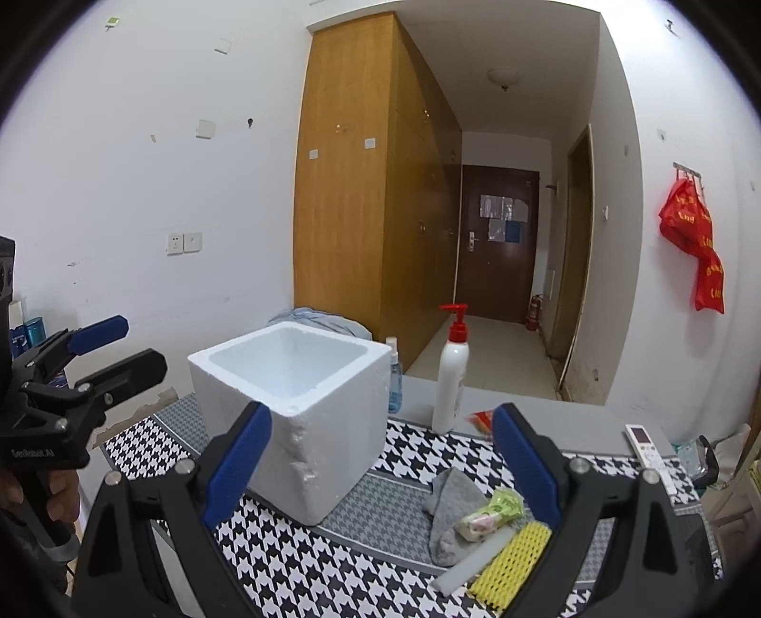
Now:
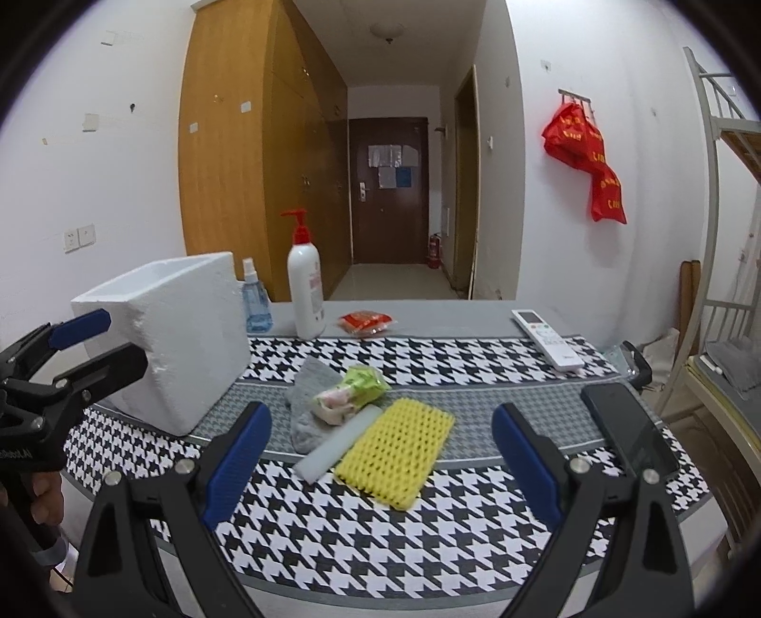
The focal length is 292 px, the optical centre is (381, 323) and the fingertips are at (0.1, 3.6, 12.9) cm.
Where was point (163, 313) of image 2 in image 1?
[322, 423]
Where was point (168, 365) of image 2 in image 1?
[317, 472]
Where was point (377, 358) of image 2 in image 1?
[509, 469]
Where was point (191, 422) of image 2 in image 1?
[322, 514]
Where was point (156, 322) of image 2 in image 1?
[314, 434]
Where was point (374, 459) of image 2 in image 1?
[502, 577]
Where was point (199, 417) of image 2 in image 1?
[330, 509]
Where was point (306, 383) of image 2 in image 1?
[450, 497]
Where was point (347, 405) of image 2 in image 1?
[491, 529]
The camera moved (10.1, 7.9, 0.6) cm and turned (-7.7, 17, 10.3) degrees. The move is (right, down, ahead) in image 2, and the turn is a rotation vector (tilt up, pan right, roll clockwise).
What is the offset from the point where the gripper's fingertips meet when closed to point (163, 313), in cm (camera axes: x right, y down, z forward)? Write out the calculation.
Same point in image 1: (322, 423)
Lens distortion: too large to triangulate
Depth ≈ 22.0 cm
Right of the camera ≈ -20.6 cm
Down from the camera ≈ -1.0 cm
Offset = (right, down, depth) - fingertips = (-20.6, -1.0, 22.0) - (0.1, 3.6, 12.9) = (-20.7, -4.6, 9.1) cm
Would the fingertips close on that exact spot? no
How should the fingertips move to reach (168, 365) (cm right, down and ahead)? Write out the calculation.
Same point in image 1: (317, 472)
Lens distortion: too large to triangulate
Depth ≈ 22.6 cm
Right of the camera ≈ -20.7 cm
Down from the camera ≈ 4.1 cm
Offset = (right, down, depth) - fingertips = (-20.7, 4.1, 22.6) - (0.1, 3.6, 12.9) = (-20.8, 0.5, 9.7) cm
Would the fingertips close on that exact spot? no
